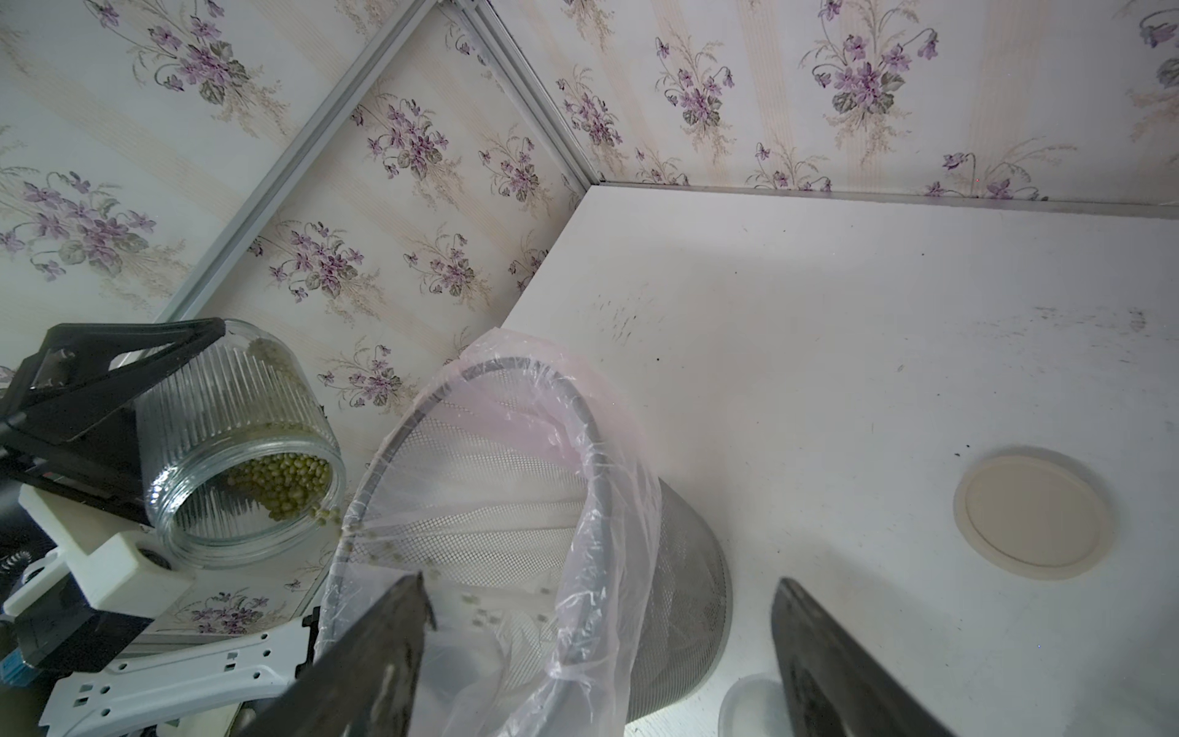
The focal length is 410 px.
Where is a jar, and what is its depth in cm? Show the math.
Pixel: (231, 423)
Edge pixels: (184, 365), (281, 551)
Span in the image = sqrt((281 - 184)^2 + (551 - 365)^2) = 210 px
Physical span ≈ 10.8 cm
Depth = focal length * physical span / span in the image = 410 * 10.8 / 210 = 21.1 cm
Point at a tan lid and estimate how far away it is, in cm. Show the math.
Pixel: (1029, 515)
Edge pixels: (1006, 569), (1060, 467)
Span in the image = sqrt((1060 - 1006)^2 + (569 - 467)^2) = 115 px
Physical span ≈ 8.2 cm
Depth = focal length * physical span / span in the image = 410 * 8.2 / 115 = 29.2 cm
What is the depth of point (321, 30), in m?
0.55
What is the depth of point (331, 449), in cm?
22.5
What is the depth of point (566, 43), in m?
0.63
